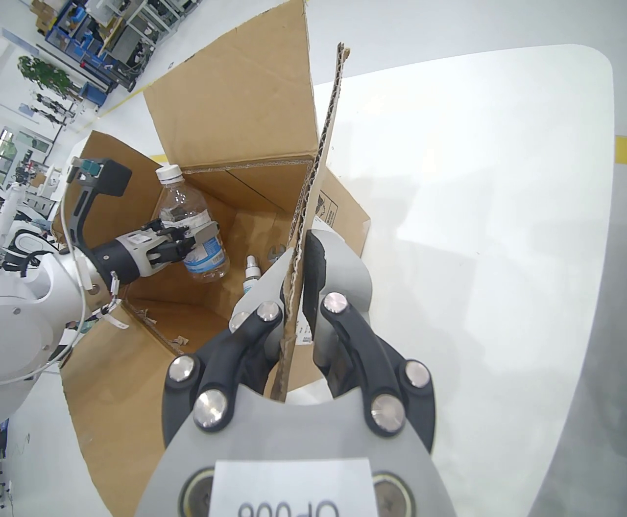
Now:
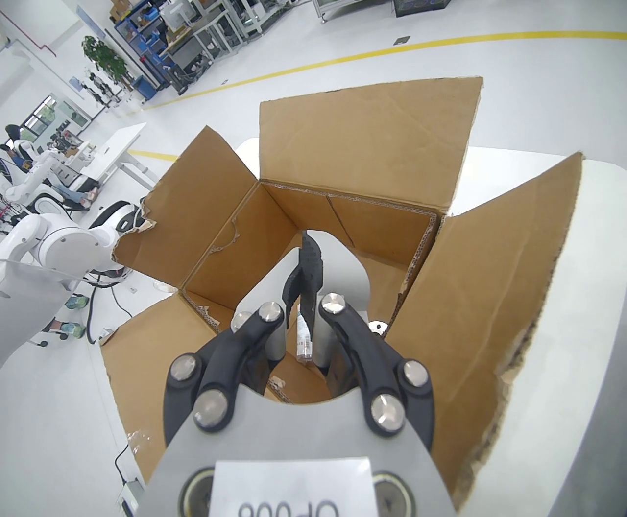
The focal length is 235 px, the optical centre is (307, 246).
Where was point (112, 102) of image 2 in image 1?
[68, 118]
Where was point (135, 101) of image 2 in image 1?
[89, 110]
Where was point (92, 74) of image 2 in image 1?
[38, 95]
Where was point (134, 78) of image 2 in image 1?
[80, 87]
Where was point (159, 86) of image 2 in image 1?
[108, 88]
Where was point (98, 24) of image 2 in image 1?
[28, 41]
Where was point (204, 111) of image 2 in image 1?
hidden
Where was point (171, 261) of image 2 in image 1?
hidden
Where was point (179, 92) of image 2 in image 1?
[129, 89]
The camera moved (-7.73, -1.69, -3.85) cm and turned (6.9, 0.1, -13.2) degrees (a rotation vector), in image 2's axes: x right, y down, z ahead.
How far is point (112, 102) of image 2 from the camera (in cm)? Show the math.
In image 1: (68, 118)
Lens distortion: too large to triangulate
Estimated depth ~ 505.5 cm
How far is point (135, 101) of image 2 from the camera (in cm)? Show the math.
In image 1: (89, 110)
Lens distortion: too large to triangulate
Estimated depth ~ 502.4 cm
